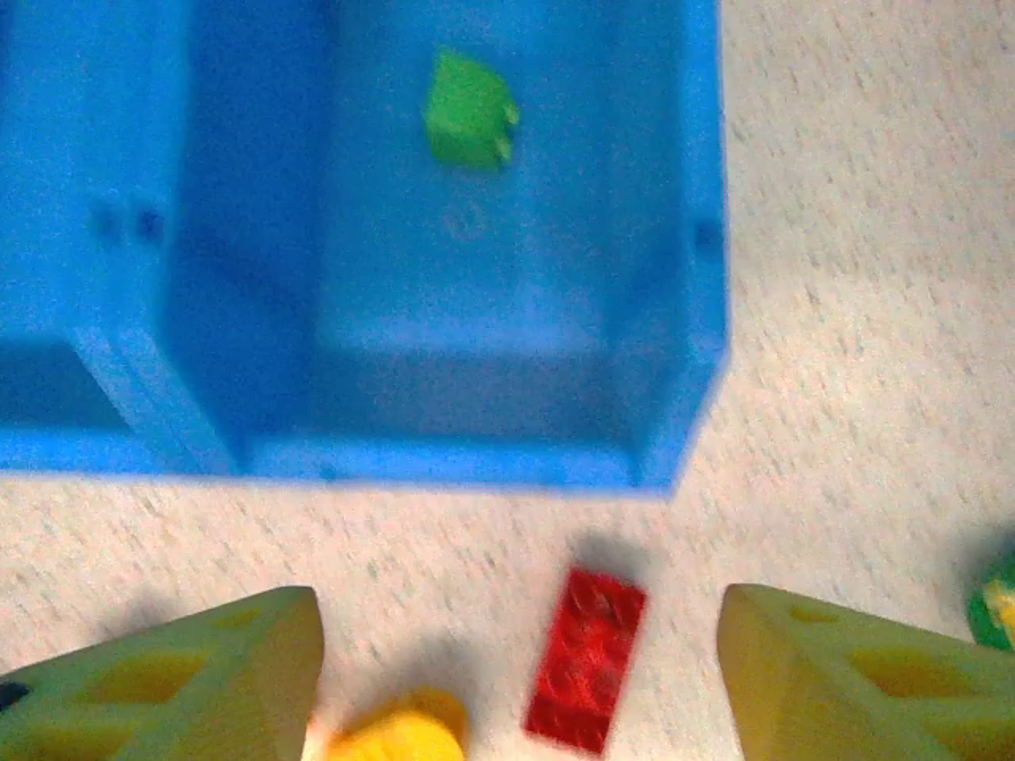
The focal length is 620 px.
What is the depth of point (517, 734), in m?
0.243
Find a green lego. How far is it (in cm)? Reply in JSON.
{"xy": [473, 114], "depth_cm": 24.8}
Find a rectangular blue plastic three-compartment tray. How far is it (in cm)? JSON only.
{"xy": [251, 284], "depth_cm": 20.5}
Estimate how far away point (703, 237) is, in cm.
15.4
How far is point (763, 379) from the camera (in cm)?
26.1
